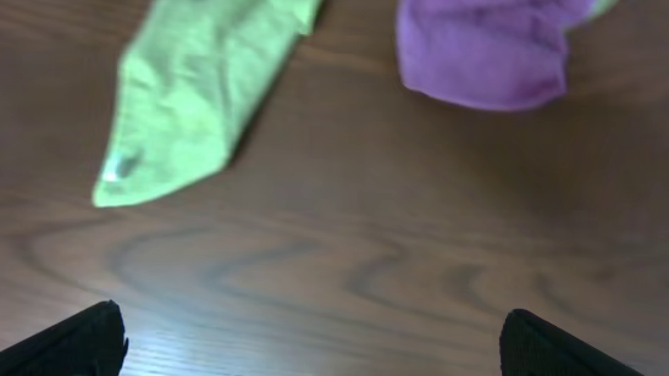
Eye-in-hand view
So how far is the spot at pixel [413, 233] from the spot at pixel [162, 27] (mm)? 333
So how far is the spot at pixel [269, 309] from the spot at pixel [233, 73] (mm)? 223
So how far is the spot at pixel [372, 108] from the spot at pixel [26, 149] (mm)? 358
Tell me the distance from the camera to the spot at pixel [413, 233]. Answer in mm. 383
